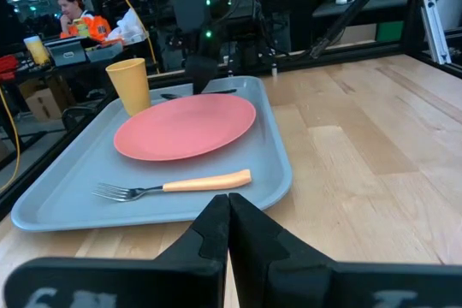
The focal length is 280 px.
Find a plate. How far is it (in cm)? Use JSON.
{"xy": [192, 124], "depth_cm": 49.9}
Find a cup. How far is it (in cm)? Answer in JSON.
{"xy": [126, 72], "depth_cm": 53.7}
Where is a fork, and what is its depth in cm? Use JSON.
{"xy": [234, 180], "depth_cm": 32.7}
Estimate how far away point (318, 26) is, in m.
0.987
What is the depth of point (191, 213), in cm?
28.3
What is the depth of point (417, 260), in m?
0.217
